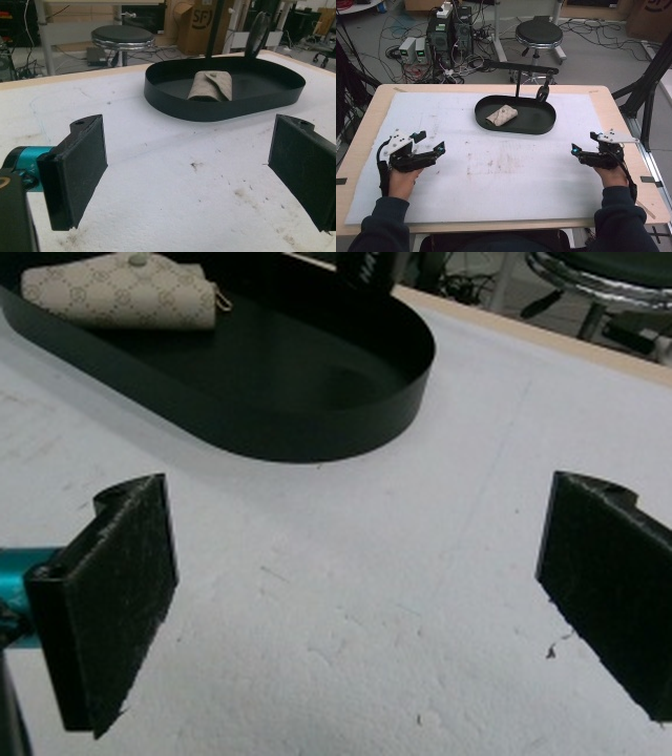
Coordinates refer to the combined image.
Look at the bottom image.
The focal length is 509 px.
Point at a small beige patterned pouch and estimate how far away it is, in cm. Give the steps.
Pixel: (120, 297)
Opposite edges: (22, 291), (217, 291)
Size in the image = 217 - 22 = 195 px
True size ~ 11.1 cm
Distance = focal length * true size / size in the image = 509 * 11.1 / 195 = 29.0 cm
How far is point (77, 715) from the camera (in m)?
0.077
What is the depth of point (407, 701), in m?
0.170
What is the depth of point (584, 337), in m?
1.028
